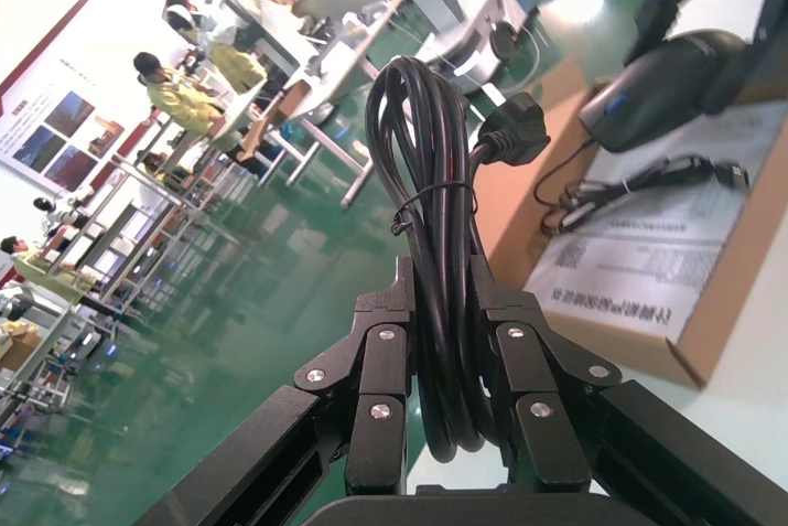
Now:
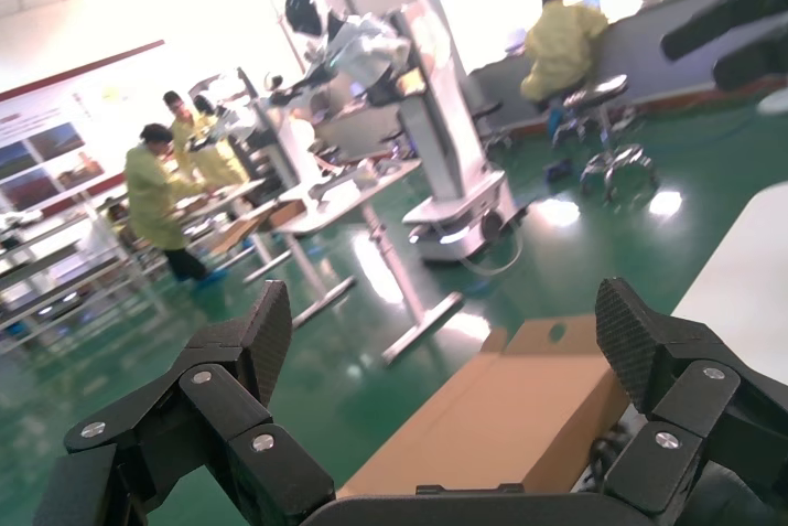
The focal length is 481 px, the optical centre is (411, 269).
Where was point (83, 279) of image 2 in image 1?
[153, 232]
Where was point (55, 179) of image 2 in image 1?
[87, 150]
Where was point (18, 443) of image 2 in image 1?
[170, 378]
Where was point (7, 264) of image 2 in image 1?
[87, 239]
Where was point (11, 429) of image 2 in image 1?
[157, 369]
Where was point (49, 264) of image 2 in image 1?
[120, 228]
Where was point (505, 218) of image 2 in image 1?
[516, 26]
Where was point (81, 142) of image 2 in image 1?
[91, 107]
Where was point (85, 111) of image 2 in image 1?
[79, 74]
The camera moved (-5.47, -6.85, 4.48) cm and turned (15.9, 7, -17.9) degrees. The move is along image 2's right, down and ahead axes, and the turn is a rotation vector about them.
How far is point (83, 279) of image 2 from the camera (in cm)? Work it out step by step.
In image 1: (153, 232)
Lens distortion: small
Corrected for the turn = (153, 232) rotated by (-15.9, -7, 17.9) degrees = (79, 273)
Shift in y = 273 − 279 = -6 px, too small to triangulate
Estimated depth ≈ 501.6 cm
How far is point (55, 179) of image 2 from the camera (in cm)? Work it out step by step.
In image 1: (87, 150)
Lens distortion: small
Corrected for the turn = (87, 150) rotated by (-15.9, -7, 17.9) degrees = (53, 175)
Shift in y = 175 − 179 = -4 px, too small to triangulate
Estimated depth ≈ 525.8 cm
